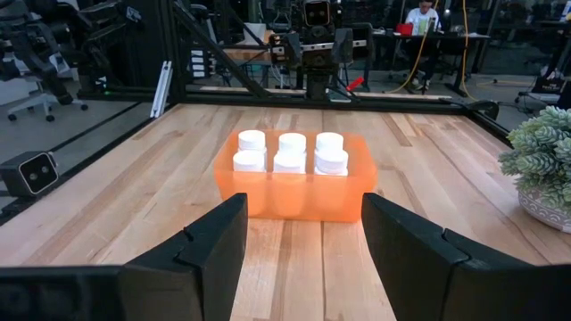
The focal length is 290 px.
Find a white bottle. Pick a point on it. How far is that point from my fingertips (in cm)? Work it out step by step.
Where the fingertips would meet: pixel (311, 209), depth ≈ 10.9 cm
White bottle: pixel (251, 137), depth ≈ 34.6 cm
Forward = object depth - fingertip depth = 34.6 - 10.9 = 23.7 cm
Right of the fingertips ≈ -4.9 cm
Down from the fingertips ≈ -4.5 cm
Straight-line distance = √(forward² + right² + down²) = √(23.7² + (-4.9)² + (-4.5)²) = 24.6 cm
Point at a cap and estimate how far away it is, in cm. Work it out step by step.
Location: (330, 139)
Edges: (317, 141), (343, 141)
Size in the image = 343 - 317 = 26 px
True size ≈ 3.2 cm
Distance from the camera = focal length × true size / size in the image = 290 × 3.2 / 26 = 35.7 cm
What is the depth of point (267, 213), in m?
0.34
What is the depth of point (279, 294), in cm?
25.3
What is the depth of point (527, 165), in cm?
30.1
